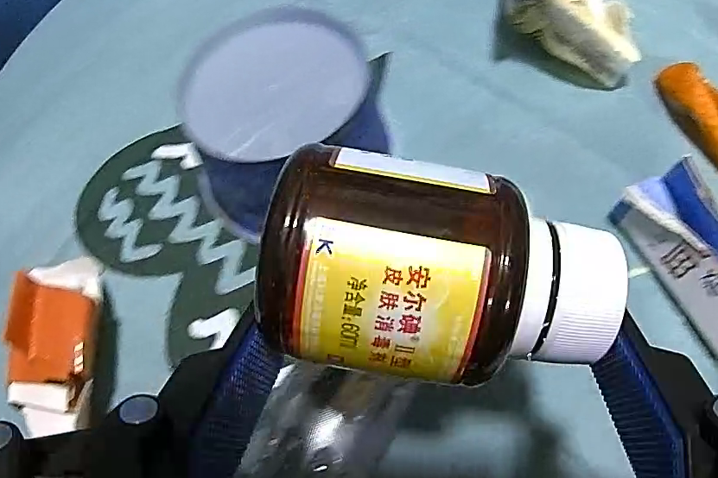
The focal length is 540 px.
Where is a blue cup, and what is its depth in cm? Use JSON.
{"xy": [285, 79], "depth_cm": 18.1}
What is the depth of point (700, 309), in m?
0.18
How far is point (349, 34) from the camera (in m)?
0.19
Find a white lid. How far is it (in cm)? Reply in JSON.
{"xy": [587, 262], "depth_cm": 9.6}
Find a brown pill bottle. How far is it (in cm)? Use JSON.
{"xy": [390, 267], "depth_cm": 8.6}
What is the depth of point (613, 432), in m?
0.17
